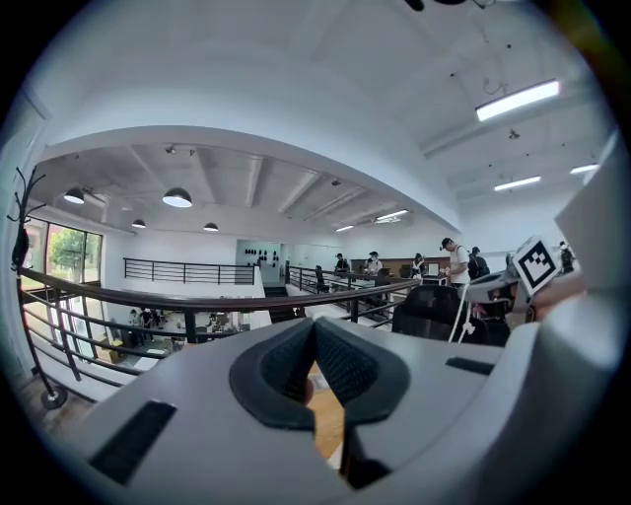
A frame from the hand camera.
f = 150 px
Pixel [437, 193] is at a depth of 252 cm.
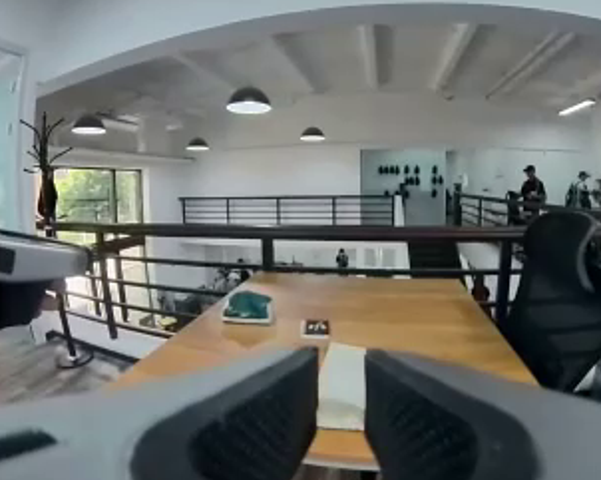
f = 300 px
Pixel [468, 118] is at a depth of 560 cm.
